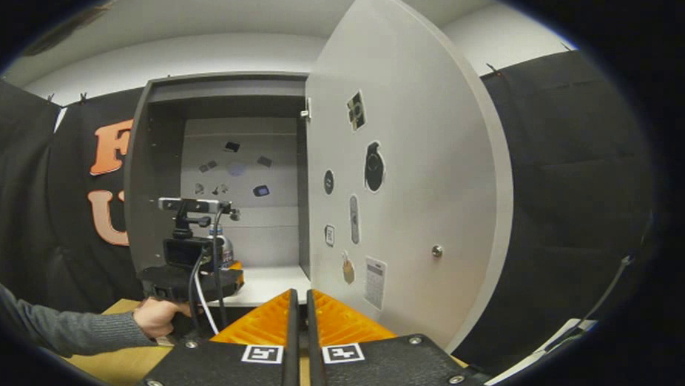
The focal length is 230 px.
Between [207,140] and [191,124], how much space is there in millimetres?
96

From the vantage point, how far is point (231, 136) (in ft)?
2.236

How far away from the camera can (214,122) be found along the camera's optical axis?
65.1 cm

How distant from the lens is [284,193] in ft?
2.480

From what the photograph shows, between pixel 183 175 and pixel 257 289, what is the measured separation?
484 millimetres

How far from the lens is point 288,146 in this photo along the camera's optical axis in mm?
765

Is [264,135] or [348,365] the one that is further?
[264,135]

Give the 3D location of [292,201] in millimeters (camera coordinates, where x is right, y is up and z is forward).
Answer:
(-173, -31, 768)

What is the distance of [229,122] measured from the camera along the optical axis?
0.676 meters

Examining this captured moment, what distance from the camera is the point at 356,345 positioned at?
68 mm

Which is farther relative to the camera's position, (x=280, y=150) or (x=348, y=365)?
(x=280, y=150)

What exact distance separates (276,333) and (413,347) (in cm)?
6.4

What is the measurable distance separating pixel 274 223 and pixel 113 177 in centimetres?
76.3

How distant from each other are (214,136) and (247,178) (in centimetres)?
20.9

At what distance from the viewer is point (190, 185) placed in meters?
0.617

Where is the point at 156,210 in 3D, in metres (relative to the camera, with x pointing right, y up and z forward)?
(-0.452, -0.037, 0.407)

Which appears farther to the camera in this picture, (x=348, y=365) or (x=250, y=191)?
(x=250, y=191)

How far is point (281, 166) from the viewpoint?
754mm

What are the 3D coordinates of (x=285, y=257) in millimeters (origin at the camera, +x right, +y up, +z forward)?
(-198, -258, 748)

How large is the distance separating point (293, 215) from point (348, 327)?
0.698m

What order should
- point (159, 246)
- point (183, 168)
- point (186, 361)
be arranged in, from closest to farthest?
point (186, 361)
point (159, 246)
point (183, 168)

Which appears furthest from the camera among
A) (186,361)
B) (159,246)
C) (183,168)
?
(183,168)

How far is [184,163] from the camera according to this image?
607 millimetres
